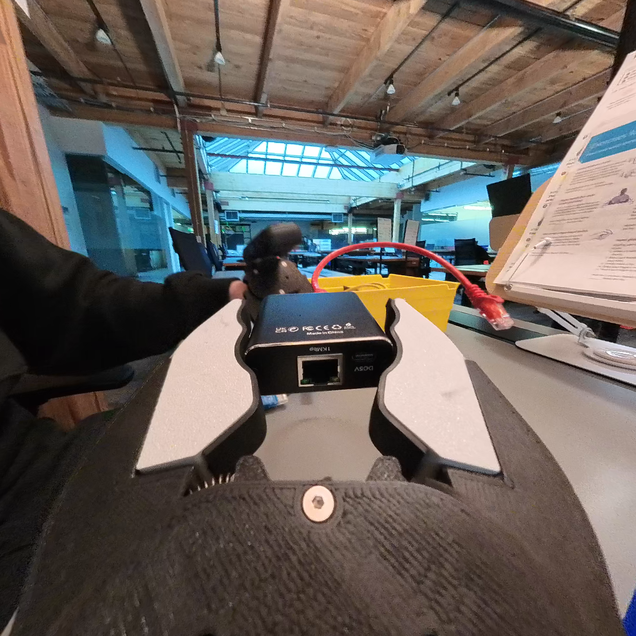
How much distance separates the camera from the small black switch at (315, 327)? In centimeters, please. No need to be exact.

10 centimeters

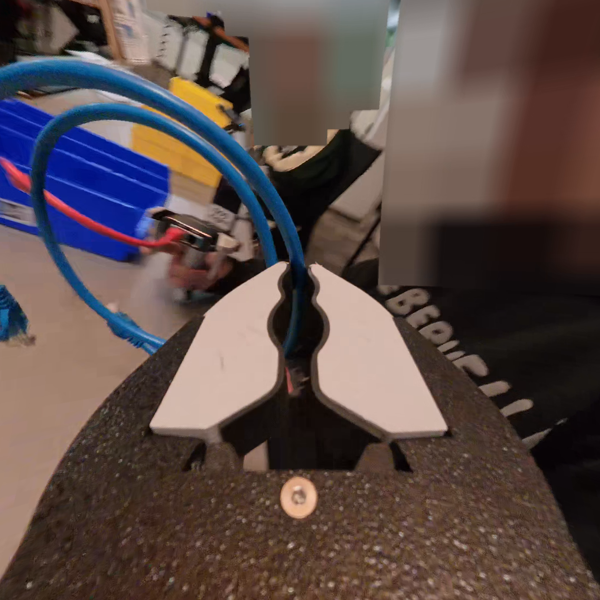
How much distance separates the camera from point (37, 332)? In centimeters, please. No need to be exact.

32 centimeters

